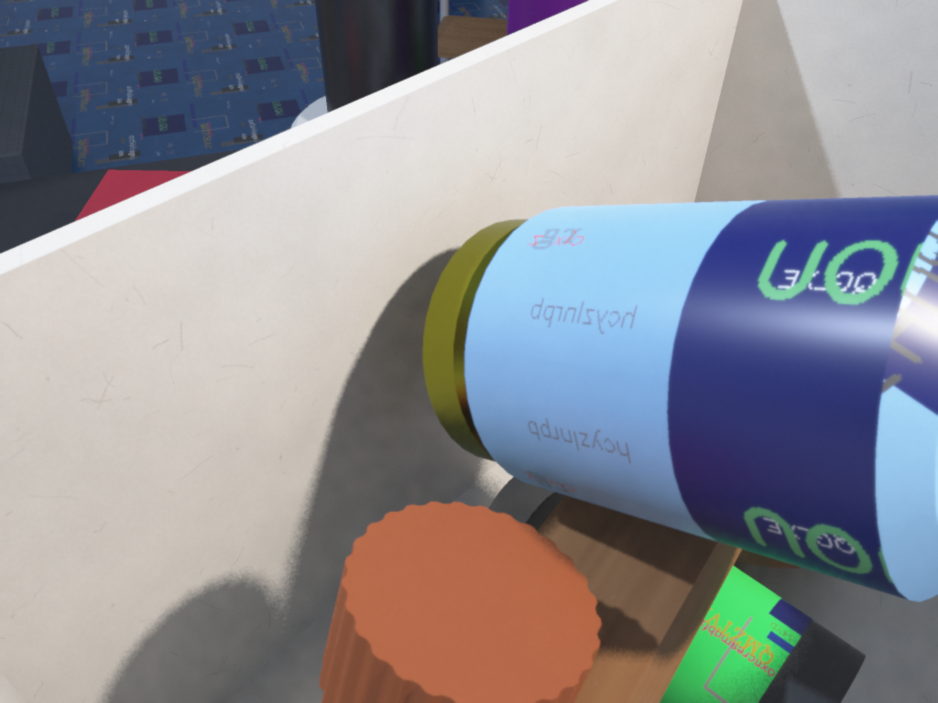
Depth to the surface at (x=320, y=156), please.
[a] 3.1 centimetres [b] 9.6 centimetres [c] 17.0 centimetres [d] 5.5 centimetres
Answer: c
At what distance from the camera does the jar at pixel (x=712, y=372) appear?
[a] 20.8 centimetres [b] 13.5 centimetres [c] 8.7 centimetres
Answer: b
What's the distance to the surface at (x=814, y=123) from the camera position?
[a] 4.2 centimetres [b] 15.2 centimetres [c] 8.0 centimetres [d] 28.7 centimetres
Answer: d
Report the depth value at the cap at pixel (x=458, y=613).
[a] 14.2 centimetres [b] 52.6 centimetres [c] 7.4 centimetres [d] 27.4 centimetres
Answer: a
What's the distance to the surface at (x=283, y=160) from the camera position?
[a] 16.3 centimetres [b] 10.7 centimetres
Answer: a
